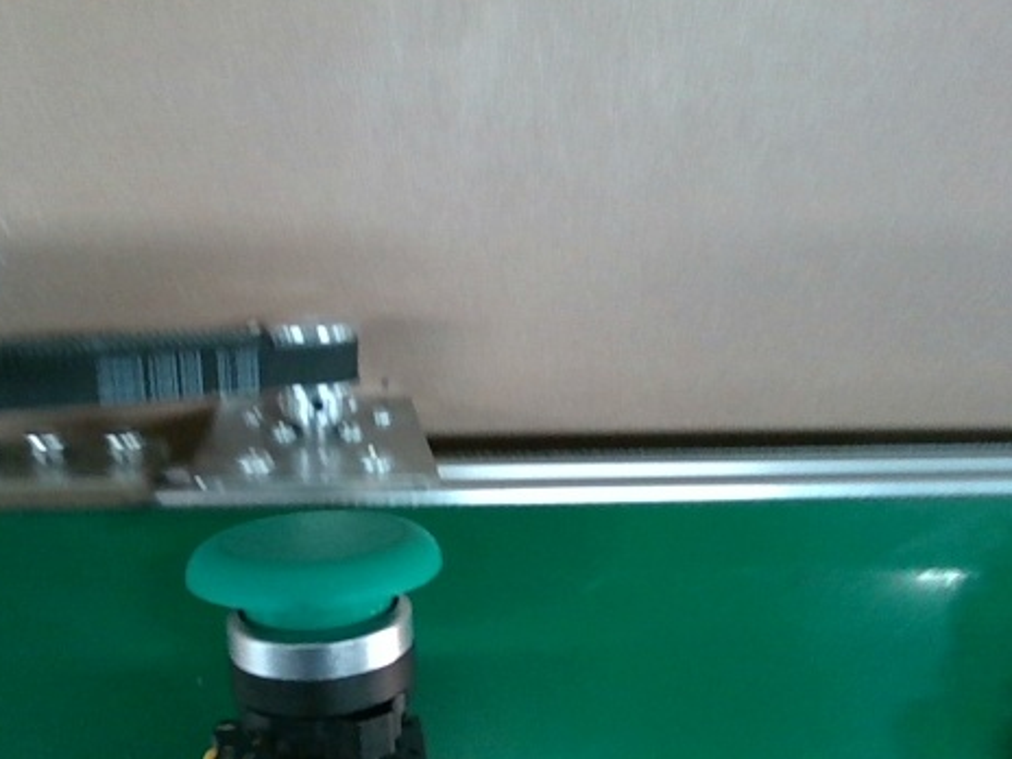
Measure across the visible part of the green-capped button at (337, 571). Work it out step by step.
Physical span ≈ 3.8 cm
Edges: (186, 571), (437, 571)
Apparent span = 437 - 186 = 251 px
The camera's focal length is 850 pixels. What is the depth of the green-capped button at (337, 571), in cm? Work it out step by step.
Distance = focal length · physical span / apparent span = 850 · 3.8 / 251 = 12.9 cm
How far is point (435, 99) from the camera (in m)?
0.203
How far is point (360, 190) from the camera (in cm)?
21.0
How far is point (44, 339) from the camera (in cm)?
21.5
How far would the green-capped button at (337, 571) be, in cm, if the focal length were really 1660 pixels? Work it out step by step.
Distance = focal length · physical span / apparent span = 1660 · 3.8 / 251 = 25.1 cm
